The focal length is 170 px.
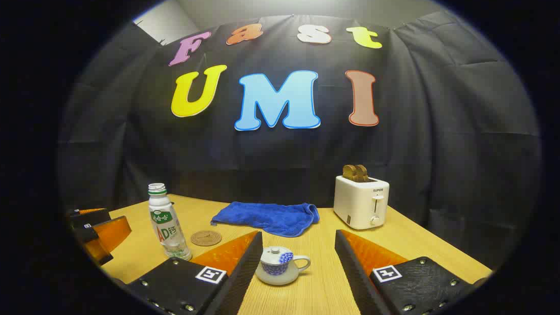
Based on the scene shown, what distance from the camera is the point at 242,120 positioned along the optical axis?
2.277ft

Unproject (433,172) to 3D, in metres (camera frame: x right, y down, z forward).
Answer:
(0.612, 0.059, 0.433)

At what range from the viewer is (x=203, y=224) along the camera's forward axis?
45.4 cm

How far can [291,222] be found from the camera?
0.475 m

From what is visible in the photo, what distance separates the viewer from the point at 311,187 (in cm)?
67.3

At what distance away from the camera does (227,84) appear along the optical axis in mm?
702

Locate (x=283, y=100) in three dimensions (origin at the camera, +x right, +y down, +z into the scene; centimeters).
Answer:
(1.2, -28.3, 67.0)

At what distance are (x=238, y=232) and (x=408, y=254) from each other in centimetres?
46.4

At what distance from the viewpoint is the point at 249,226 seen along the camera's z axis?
0.473 m

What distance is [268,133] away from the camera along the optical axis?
681mm

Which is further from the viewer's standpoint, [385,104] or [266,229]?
[385,104]

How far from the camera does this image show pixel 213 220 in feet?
1.575

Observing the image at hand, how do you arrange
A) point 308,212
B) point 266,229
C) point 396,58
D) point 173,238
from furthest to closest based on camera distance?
point 396,58, point 308,212, point 266,229, point 173,238

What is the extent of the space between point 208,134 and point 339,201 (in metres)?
0.653

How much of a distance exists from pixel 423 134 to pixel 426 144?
55 millimetres

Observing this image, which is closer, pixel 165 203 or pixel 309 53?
pixel 165 203

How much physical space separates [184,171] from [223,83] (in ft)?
1.762

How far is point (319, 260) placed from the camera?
0.905ft

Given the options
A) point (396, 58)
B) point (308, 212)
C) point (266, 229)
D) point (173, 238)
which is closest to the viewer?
point (173, 238)

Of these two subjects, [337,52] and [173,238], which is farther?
[337,52]

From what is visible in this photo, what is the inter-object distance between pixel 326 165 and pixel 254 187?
13.01 inches

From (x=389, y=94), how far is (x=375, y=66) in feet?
0.643

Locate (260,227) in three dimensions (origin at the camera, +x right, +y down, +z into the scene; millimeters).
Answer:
(-65, 243, 457)
